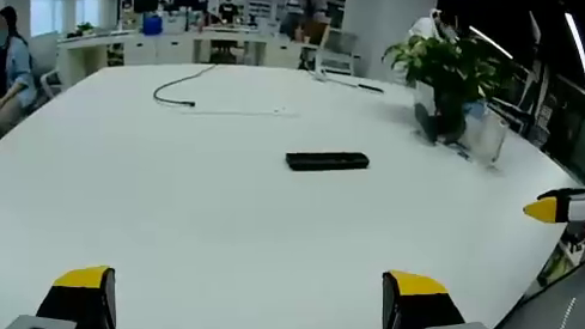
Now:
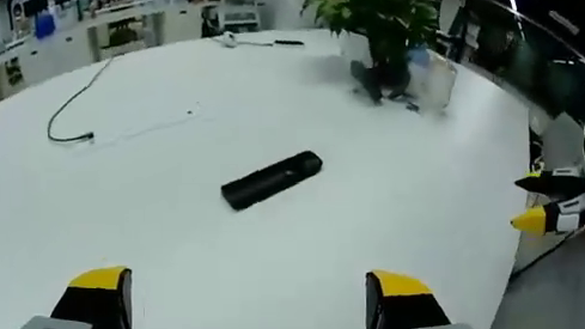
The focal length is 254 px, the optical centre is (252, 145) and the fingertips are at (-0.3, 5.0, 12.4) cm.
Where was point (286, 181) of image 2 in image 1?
[338, 165]
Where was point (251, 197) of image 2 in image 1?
[309, 166]
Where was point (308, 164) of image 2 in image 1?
[357, 160]
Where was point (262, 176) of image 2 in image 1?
[320, 157]
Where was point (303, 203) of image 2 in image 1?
[346, 183]
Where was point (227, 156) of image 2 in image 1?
[296, 141]
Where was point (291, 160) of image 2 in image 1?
[346, 154]
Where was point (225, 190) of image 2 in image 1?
[289, 156]
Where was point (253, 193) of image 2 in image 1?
[311, 164]
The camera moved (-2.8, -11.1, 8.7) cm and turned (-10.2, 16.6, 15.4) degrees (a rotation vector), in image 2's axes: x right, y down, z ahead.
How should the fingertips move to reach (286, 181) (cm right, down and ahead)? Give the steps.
Same point in image 1: (338, 165)
Lens distortion: small
Corrected for the turn = (338, 165) rotated by (10.2, -16.6, -15.4) degrees = (258, 107)
Disparity in y = 107 - 181 = -74 px
Pixels from centre = 107 - 145 = -38 px
Depth = (focal length × move down - pixels from centre × move ahead) / disparity = (254 × (-11.1) - (-38) × 8.7) / (-74) = (-2819.4 - (-330.6)) / (-74) = -2488.8 / (-74) = 33.6 cm
Right of the camera = (x - centre x) × depth / focal length = (286 - 252) × 33.6 / 254 = 4.5 cm
Down from the camera = (y - centre y) × depth / focal length = (181 - 145) × 33.6 / 254 = 4.8 cm
Offset = (right, down, depth) - fingertips = (4.5, 4.8, 33.6) - (-0.3, 5.0, 12.4) = (4.8, -0.2, 21.2) cm
Would the fingertips close on that exact spot? no
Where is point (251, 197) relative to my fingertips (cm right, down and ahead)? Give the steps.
Same point in image 1: (309, 166)
Lens distortion: small
Corrected for the turn = (309, 166) rotated by (10.2, -16.6, -15.4) degrees = (233, 115)
Disparity in y = 115 - 197 = -82 px
Pixels from centre = 115 - 145 = -30 px
Depth = (focal length × move down - pixels from centre × move ahead) / disparity = (254 × (-11.1) - (-30) × 8.7) / (-82) = (-2819.4 - (-261)) / (-82) = -2558.4 / (-82) = 31.2 cm
Right of the camera ≈ -0.1 cm
Down from the camera ≈ 6.6 cm
Offset = (right, down, depth) - fingertips = (-0.1, 6.6, 31.2) - (-0.3, 5.0, 12.4) = (0.2, 1.6, 18.8) cm
Would the fingertips close on that exact spot? no
